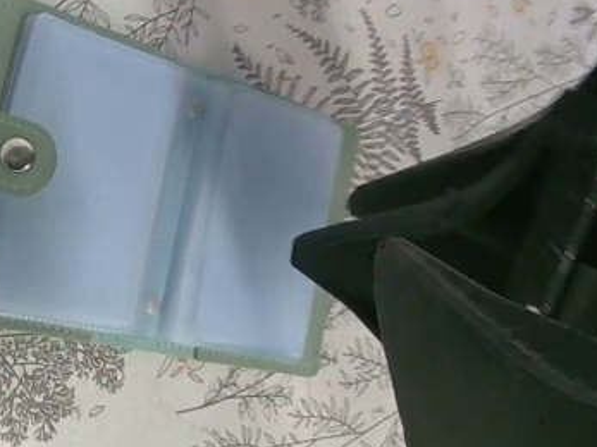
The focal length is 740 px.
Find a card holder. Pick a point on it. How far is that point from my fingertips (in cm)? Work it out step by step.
Where the fingertips would meet: pixel (185, 250), depth ≈ 14.9 cm
Card holder: pixel (152, 195), depth ≈ 25.5 cm
Ahead = object depth − fingertip depth = 25.5 − 14.9 = 10.6 cm
Right of the fingertips ≈ -1.3 cm
Down from the fingertips ≈ -0.6 cm
Distance = √(ahead² + right² + down²) = √(10.6² + (-1.3)² + (-0.6)²) = 10.7 cm
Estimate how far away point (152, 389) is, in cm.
26.1
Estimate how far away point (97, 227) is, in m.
0.240
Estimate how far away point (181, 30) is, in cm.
27.3
